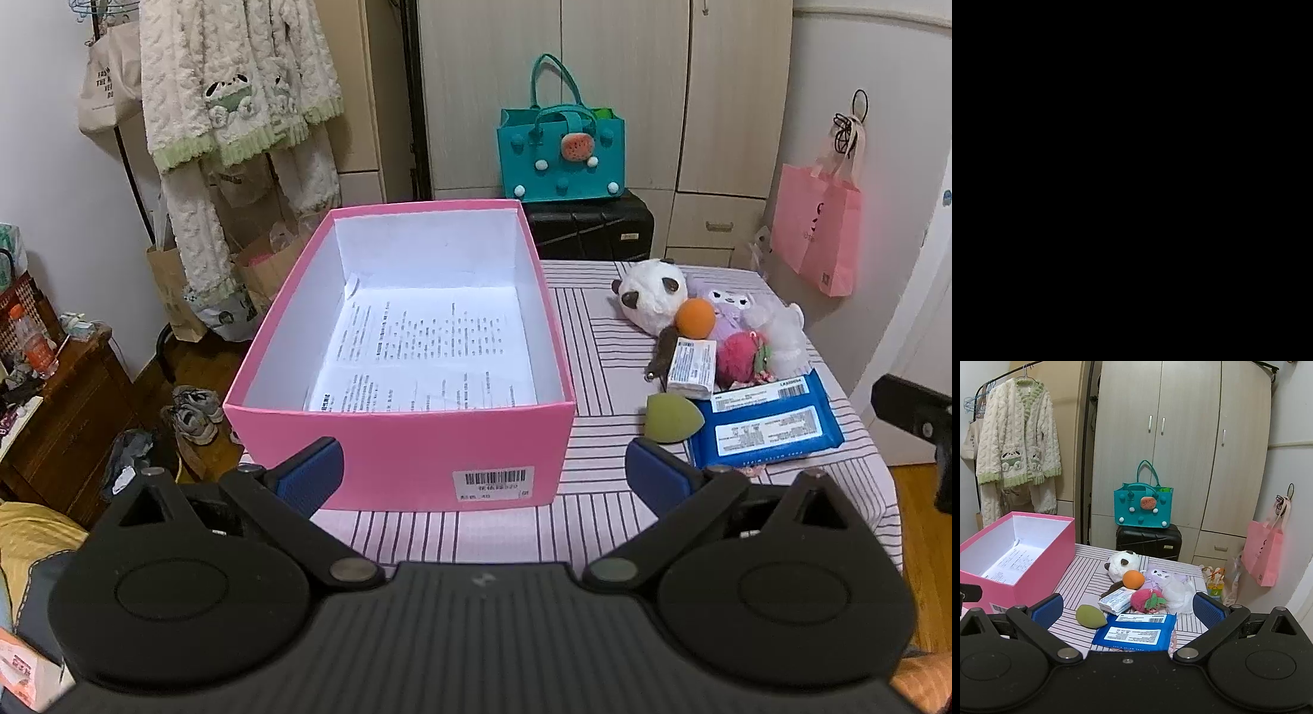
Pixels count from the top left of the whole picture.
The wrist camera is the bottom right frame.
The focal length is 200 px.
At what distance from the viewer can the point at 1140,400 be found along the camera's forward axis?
967 mm

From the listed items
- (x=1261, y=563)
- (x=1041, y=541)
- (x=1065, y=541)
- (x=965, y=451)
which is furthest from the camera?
(x=965, y=451)

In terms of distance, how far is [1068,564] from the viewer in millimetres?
496

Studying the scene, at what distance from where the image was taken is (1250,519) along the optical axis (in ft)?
3.870

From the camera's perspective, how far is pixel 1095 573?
48.9 centimetres

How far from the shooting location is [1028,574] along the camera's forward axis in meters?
0.286

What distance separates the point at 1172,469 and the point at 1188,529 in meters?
0.390

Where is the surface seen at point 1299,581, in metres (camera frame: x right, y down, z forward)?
(0.657, 0.164, 0.603)

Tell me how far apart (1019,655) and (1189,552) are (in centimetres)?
134.2

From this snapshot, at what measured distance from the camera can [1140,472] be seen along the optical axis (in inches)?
45.05

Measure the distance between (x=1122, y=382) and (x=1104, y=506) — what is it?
0.789m

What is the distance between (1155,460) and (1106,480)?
31.7 cm

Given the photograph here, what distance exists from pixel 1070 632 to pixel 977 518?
146.3 centimetres

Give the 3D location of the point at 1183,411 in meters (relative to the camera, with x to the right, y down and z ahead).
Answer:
(0.276, -0.719, 0.969)

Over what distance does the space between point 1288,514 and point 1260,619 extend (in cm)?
96.7

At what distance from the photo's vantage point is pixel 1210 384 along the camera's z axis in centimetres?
86.9

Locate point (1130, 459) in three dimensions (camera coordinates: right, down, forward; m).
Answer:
(-0.031, -0.453, 1.120)

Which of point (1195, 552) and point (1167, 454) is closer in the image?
point (1167, 454)

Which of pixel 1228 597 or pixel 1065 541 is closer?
pixel 1065 541

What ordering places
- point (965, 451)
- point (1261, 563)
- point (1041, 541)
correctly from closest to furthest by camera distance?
point (1041, 541) < point (1261, 563) < point (965, 451)

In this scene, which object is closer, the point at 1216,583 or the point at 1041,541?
the point at 1041,541

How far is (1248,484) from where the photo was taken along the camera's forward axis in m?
1.093

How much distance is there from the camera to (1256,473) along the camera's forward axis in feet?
3.457
